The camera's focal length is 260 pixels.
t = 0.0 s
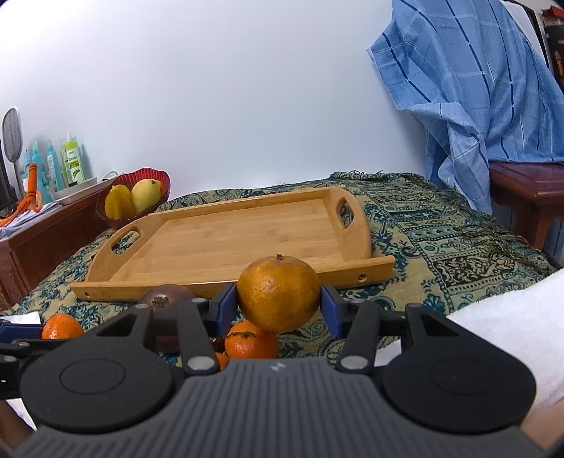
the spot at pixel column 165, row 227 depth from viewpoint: 44.8 cm
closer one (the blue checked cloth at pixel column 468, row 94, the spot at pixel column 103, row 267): the spot at pixel column 103, row 267
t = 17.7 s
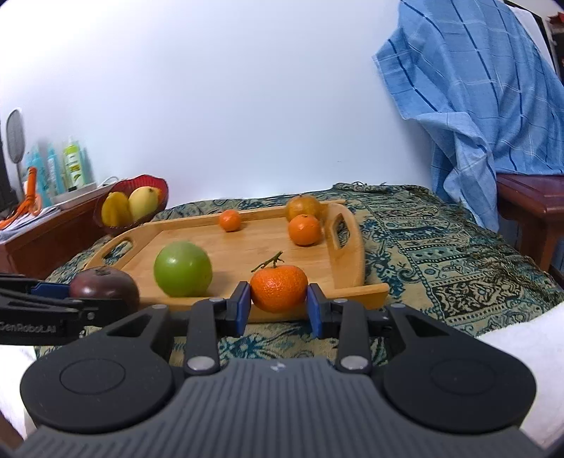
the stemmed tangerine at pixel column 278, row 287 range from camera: 13.5 cm
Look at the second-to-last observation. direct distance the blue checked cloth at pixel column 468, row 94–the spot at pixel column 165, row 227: 79.3 cm
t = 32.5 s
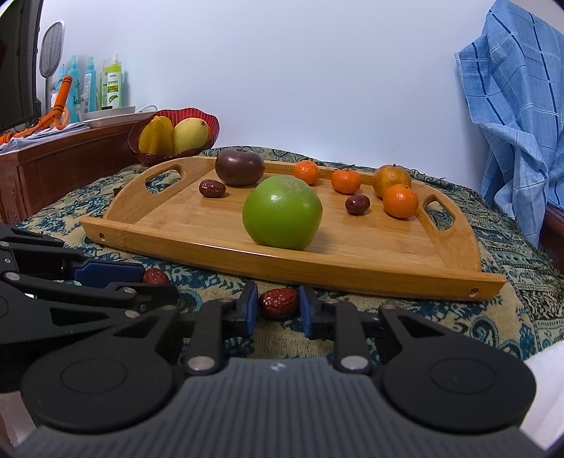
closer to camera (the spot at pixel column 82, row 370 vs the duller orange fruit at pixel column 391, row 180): the spot at pixel column 82, row 370
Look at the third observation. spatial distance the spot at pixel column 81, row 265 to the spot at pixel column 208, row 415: 13.5 cm
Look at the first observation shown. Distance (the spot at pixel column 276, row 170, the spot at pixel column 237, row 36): 44.6 cm
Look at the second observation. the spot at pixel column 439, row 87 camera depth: 53.4 cm
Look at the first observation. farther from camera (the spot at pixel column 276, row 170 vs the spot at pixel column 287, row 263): the spot at pixel column 276, row 170
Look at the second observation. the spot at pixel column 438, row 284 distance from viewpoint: 22.6 cm
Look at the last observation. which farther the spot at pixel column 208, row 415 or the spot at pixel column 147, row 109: the spot at pixel column 147, row 109
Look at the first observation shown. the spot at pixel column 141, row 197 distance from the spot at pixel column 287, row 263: 53.8 cm
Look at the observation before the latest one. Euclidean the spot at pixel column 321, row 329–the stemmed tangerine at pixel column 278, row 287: 4.2 cm
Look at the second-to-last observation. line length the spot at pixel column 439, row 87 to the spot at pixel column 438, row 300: 61.4 cm
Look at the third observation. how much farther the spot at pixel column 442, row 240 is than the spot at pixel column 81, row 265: 9.8 cm
